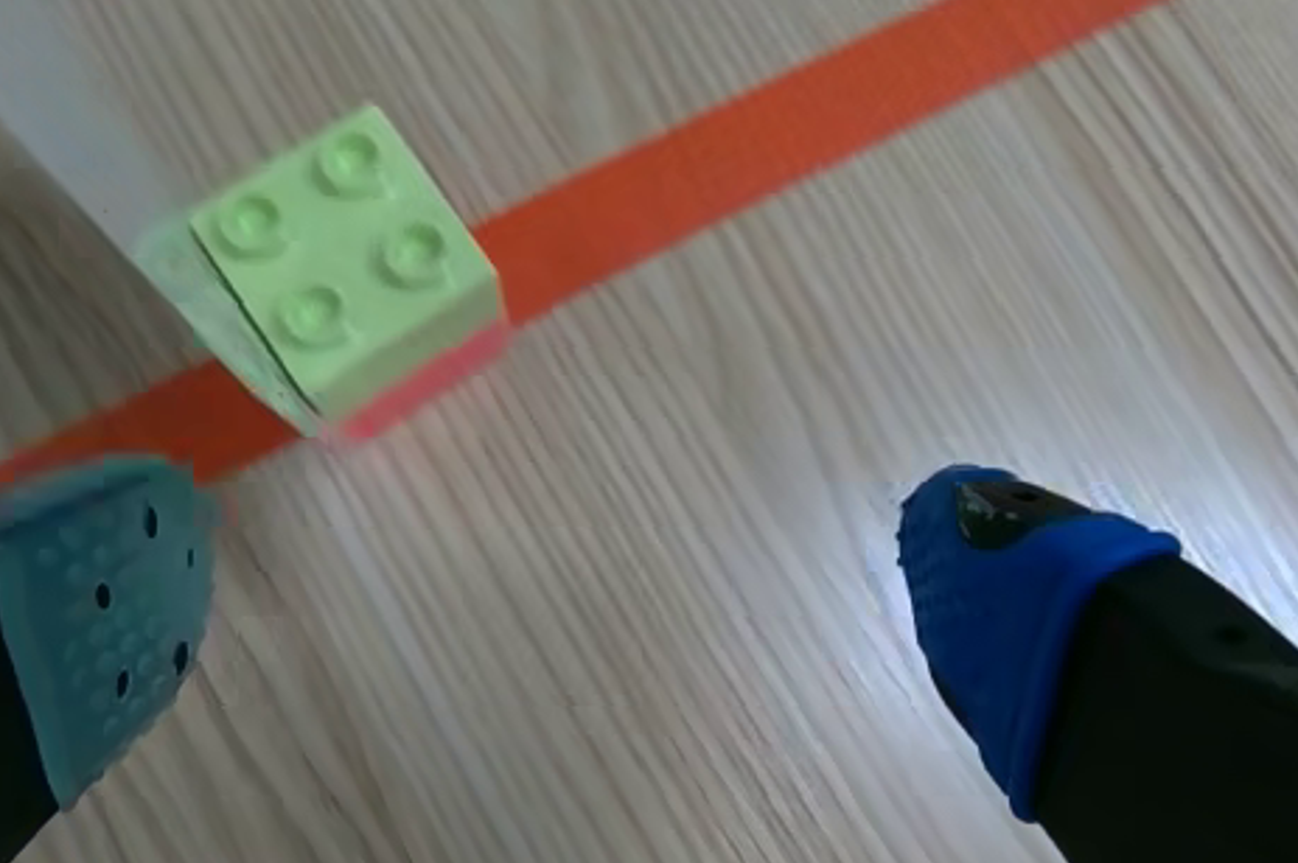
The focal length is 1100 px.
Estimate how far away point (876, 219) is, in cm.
20.2
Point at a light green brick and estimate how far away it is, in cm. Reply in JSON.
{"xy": [340, 259], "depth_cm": 15.2}
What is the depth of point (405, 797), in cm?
18.0
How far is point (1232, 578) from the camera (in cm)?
19.6
